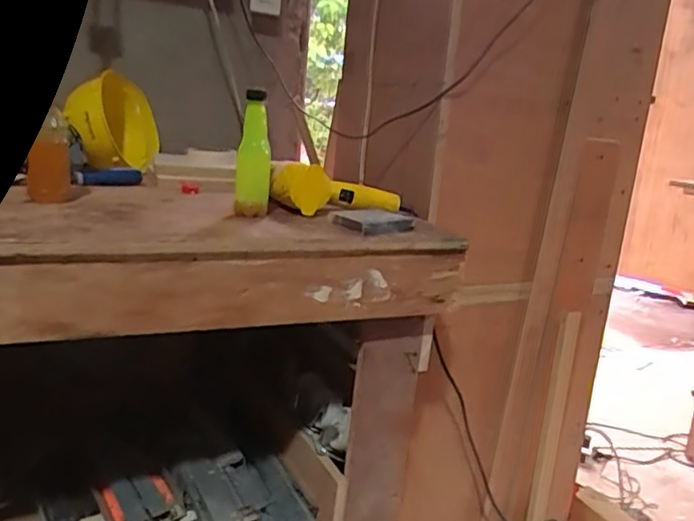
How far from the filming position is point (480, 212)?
1502 mm

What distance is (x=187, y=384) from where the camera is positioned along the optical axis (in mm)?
1290

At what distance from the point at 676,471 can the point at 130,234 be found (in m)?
1.782

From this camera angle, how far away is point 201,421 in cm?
123.3

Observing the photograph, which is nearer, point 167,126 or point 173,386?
point 173,386

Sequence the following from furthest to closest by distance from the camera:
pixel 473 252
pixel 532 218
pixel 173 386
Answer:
pixel 473 252
pixel 532 218
pixel 173 386

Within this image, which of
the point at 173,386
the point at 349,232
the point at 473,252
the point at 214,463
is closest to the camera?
the point at 349,232

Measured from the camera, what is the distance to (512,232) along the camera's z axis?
4.811 feet

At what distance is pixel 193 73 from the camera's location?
138.3 centimetres

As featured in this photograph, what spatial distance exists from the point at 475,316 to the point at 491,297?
5.7 centimetres

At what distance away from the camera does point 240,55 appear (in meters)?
1.362

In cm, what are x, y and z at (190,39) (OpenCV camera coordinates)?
(-34.5, -48.7, 134.5)

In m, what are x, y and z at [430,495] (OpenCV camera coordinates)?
(0.177, 0.500, 1.296)

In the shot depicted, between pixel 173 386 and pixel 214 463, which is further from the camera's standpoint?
pixel 173 386

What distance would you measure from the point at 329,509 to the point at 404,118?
763 millimetres

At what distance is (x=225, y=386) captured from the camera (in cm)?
127.4

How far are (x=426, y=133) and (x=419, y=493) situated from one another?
74.1 cm

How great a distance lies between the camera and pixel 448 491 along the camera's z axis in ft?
4.327

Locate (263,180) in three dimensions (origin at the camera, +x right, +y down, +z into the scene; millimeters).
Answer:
(-130, -123, 946)

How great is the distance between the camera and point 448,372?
1.254m

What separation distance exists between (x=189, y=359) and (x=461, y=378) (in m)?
0.578

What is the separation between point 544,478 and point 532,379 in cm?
28.3
